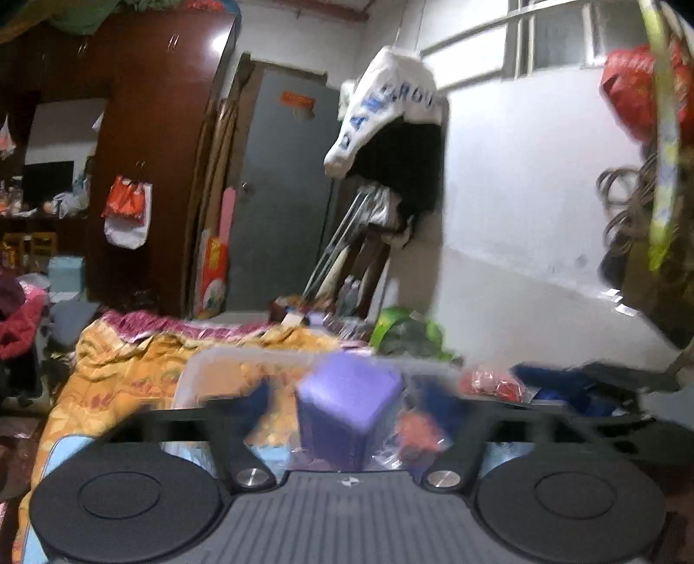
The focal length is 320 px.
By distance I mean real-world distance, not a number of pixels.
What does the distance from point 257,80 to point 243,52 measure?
1.231 feet

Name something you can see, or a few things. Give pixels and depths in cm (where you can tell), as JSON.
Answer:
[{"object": "purple box", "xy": [347, 408]}, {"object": "orange quilt", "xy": [130, 365], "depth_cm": 80.4}, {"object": "clear bin", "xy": [226, 360]}]

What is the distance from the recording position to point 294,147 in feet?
7.72

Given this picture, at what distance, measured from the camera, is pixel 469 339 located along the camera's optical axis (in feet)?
3.46

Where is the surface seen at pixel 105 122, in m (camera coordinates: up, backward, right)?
(1.296, -1.493, -1.685)

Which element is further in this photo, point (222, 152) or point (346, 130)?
point (222, 152)

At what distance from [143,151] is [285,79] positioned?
49.15 inches

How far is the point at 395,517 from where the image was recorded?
1.99 inches

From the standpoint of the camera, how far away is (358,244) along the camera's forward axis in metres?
1.81

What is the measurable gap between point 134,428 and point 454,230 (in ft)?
4.03

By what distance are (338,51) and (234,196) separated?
66.57 inches

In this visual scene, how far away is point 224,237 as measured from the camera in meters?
2.42

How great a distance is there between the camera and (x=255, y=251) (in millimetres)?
2543

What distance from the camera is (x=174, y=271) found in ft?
6.74

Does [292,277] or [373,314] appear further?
[292,277]

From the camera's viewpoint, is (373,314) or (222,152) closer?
(373,314)

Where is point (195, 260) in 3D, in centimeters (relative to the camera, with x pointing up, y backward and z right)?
(36.0, -225.5, -115.0)

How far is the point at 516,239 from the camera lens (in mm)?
879
